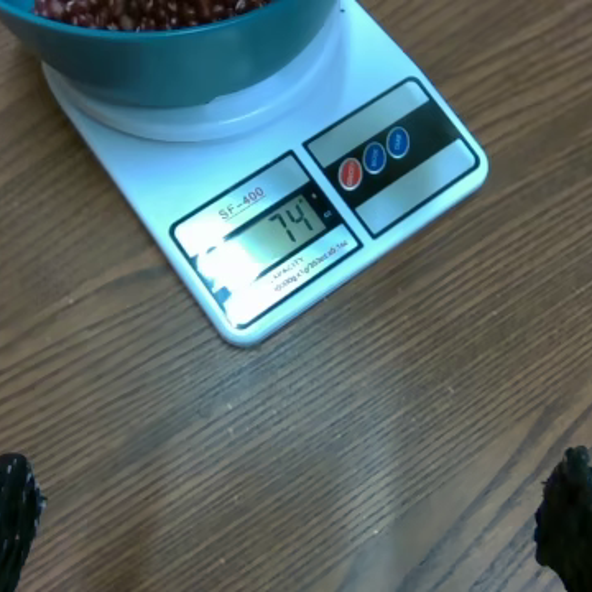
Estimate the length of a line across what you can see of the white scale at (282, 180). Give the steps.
Real span ≈ 15.1 cm
Edges: (139, 215), (391, 39)
Apparent span = √((391 - 139)² + (215 - 39)²) = 307 px
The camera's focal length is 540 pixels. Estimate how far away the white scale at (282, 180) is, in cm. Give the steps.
Depth = focal length × real span / apparent span = 540 × 15.1 / 307 = 26.6 cm
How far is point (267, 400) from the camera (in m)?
0.235
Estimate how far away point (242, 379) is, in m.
0.237
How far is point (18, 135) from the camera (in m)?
0.267
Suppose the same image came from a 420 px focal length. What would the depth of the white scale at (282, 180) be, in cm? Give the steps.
Depth = focal length × real span / apparent span = 420 × 15.1 / 307 = 20.7 cm
